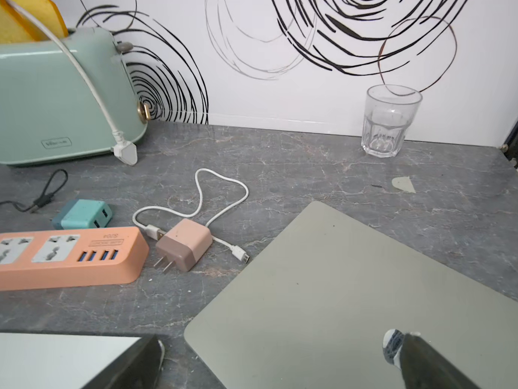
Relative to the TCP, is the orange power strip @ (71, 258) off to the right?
No

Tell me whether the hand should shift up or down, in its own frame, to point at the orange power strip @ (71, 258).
down

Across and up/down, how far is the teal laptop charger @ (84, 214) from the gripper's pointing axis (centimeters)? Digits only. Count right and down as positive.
(-23.9, 5.6)

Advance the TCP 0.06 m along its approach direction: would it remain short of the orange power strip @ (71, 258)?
Yes

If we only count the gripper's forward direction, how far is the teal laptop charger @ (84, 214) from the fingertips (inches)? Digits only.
7.9

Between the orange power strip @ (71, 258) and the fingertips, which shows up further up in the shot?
The orange power strip @ (71, 258)

